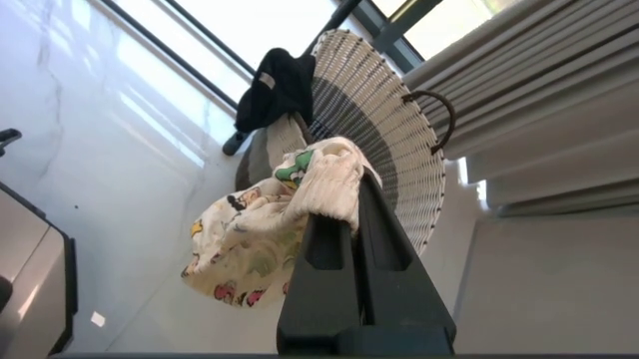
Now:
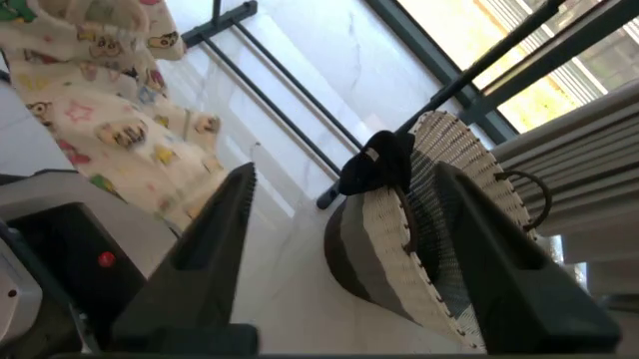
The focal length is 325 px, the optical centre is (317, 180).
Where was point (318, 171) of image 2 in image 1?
[219, 113]
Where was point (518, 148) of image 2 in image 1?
[426, 73]
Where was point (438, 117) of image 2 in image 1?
[341, 37]
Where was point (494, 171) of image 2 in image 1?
[402, 93]
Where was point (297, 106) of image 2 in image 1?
[183, 37]
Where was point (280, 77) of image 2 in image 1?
[156, 1]
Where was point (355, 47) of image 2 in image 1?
out of view
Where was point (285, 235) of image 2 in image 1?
[190, 189]
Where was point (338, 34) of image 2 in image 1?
out of view
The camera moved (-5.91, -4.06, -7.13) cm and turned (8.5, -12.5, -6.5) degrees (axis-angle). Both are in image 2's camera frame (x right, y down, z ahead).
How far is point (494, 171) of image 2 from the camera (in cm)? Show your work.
In image 1: (402, 93)
Lens distortion: small
Corrected for the turn = (402, 93) rotated by (-8.5, 12.5, 6.5) degrees = (488, 153)
Disparity in y = 153 - 171 = -18 px
Pixels from centre = 153 - 180 = -27 px
Depth = (focal length * move down - pixels from centre * move ahead) / disparity = (325 * (-4.06) - (-27) * (-7.13)) / (-18) = (-1319.5 - 192.51) / (-18) = -1512.01 / (-18) = 84.0 cm
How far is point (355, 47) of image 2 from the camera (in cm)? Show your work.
In image 1: out of view, so can't triangulate
Depth by eye ~ 120.0 cm
